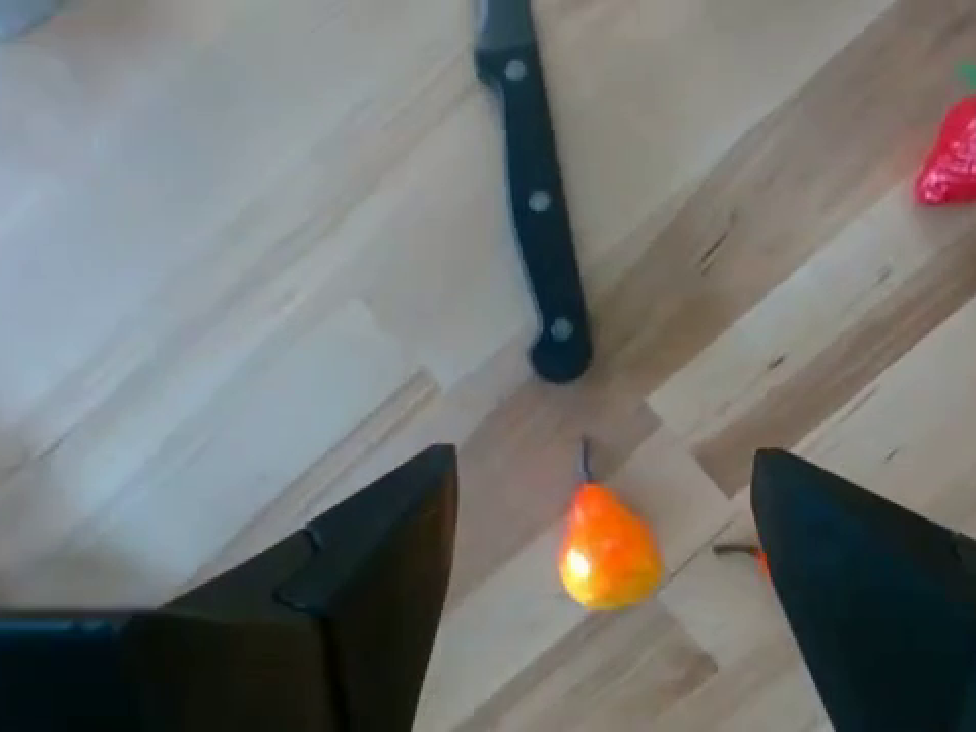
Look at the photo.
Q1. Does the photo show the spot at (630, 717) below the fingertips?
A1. yes

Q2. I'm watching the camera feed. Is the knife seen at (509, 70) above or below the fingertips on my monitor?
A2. above

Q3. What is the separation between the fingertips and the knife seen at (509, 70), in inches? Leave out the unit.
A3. 5.9

